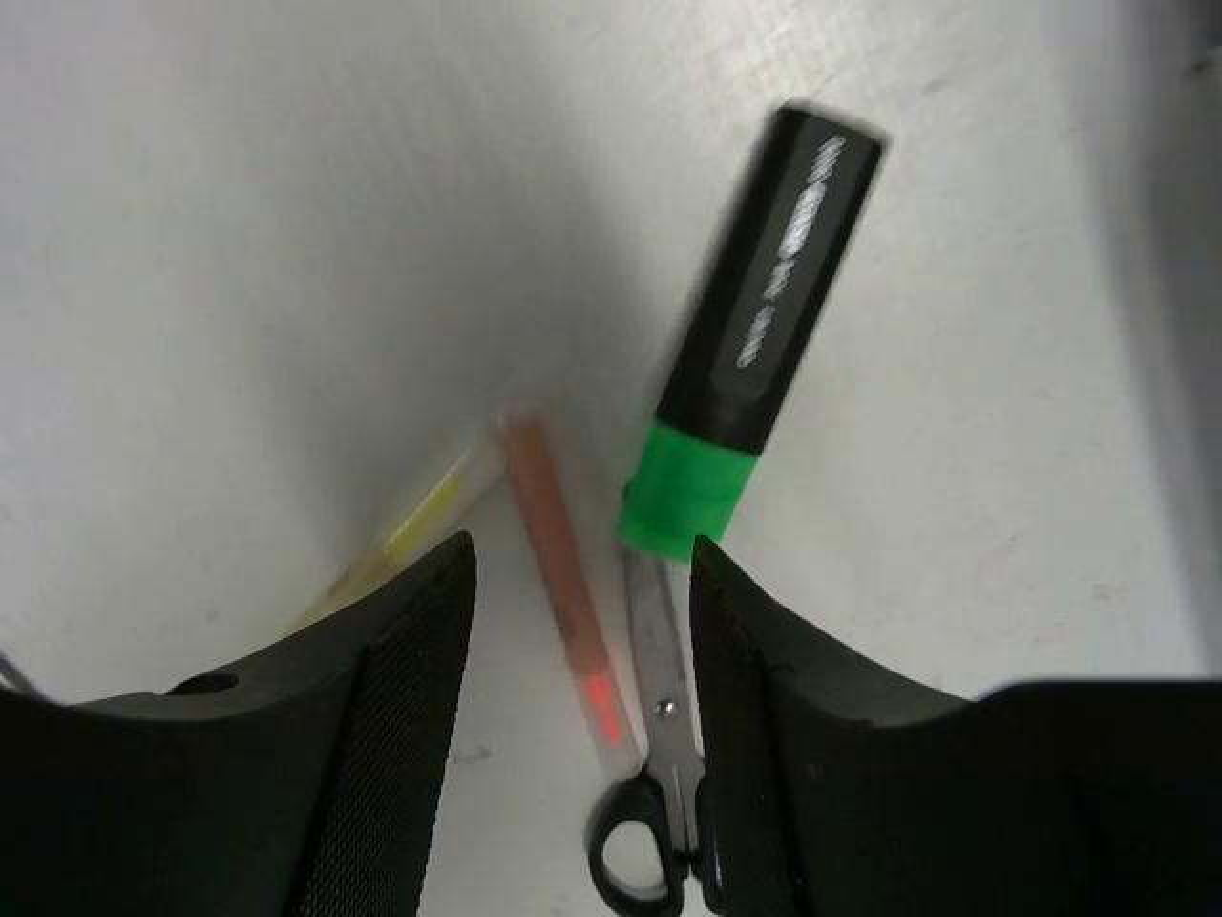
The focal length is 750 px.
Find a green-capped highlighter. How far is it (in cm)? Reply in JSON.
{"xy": [816, 163], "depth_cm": 15.0}
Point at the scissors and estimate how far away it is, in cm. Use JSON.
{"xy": [663, 801], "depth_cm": 23.3}
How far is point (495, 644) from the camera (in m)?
0.214
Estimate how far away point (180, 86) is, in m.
0.157
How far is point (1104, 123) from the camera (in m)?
0.157
